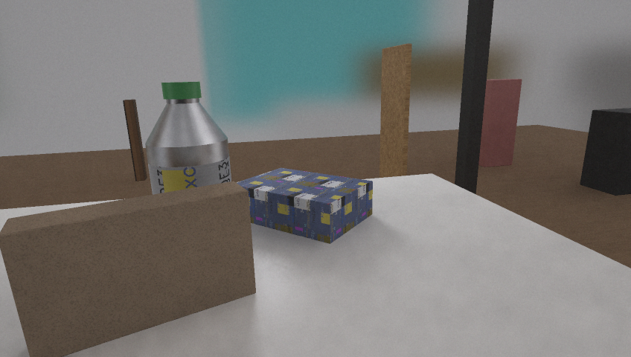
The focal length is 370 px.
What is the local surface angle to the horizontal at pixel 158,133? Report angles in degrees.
56
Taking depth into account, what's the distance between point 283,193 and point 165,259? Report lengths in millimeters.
164
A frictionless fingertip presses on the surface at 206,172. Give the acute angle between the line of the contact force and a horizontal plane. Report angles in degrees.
0
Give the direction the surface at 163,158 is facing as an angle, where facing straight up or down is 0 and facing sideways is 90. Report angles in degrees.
90
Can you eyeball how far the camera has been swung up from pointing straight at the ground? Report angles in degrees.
75
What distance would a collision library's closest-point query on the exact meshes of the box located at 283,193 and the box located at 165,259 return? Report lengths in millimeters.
90
